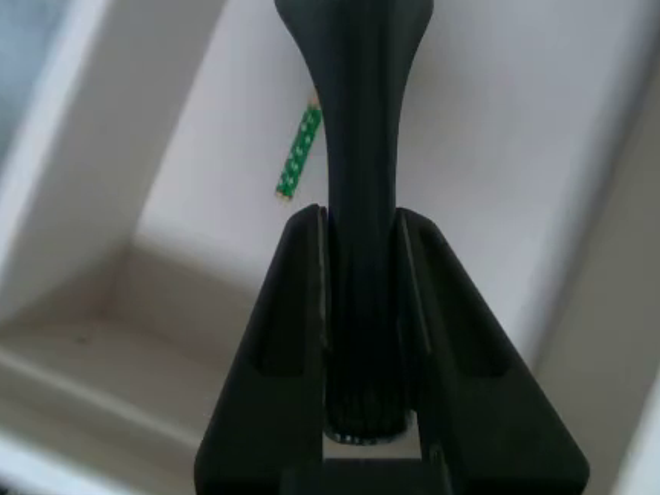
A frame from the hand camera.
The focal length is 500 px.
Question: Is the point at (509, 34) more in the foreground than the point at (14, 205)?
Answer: nope

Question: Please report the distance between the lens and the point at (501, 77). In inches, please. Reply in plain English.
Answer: Roughly 15 inches from the viewpoint.

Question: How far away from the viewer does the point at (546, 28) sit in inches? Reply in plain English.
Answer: Roughly 15 inches.

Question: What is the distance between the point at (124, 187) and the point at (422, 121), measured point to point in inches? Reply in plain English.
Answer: Around 9 inches, point to point.

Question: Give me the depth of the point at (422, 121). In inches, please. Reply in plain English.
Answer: Roughly 16 inches from the viewpoint.

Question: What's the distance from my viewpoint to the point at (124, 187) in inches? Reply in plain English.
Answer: Around 14 inches.

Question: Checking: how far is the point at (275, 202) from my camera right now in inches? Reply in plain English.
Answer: I'd estimate 16 inches.

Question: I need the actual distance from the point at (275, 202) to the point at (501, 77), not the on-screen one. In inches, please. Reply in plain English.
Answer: That's roughly 8 inches.

